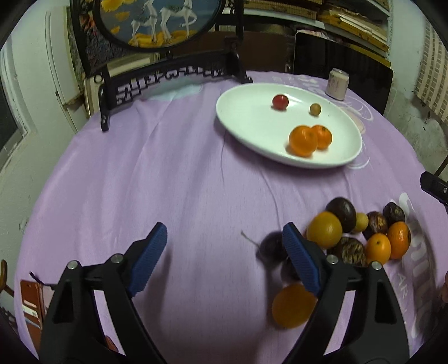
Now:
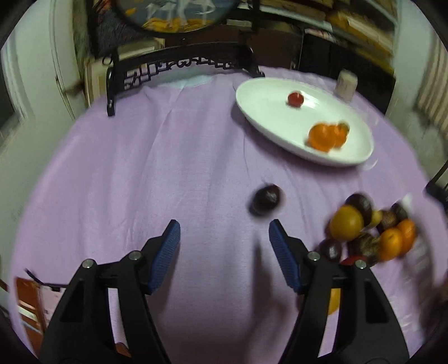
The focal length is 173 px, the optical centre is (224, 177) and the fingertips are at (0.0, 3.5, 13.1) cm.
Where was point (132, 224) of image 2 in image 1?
[118, 232]
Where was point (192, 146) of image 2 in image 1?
[174, 159]
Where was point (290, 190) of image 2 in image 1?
[266, 197]
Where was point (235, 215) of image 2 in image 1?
[207, 223]
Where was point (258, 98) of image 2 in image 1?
[240, 106]
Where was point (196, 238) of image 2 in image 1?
[171, 244]
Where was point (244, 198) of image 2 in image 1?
[217, 206]
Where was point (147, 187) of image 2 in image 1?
[132, 198]
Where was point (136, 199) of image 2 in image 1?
[122, 209]
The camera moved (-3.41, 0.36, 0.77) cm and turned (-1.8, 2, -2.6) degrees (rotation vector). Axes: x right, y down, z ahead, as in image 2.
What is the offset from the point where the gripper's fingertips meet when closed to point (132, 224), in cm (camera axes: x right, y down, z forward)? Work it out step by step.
In image 1: (118, 232)
Lens distortion: too large to triangulate
Depth: about 14.7 cm
Right of the camera: about -9.0 cm
Down from the camera: about 4.6 cm
From the fingertips = (right, down, depth) - fingertips = (-9.0, 4.6, 14.7) - (0.0, 3.5, 13.1) = (-9.0, 1.1, 1.6) cm
Would closing now pinch that exact spot? no
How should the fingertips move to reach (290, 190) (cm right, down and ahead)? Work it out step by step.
In image 1: (266, 197)
Lens distortion: too large to triangulate
Depth: about 18.1 cm
Right of the camera: about 7.4 cm
Down from the camera: about 1.4 cm
From the fingertips = (right, down, depth) - fingertips = (7.4, 1.4, 18.1) - (0.0, 3.5, 13.1) = (7.4, -2.1, 5.0) cm
Would closing now pinch that exact spot? no
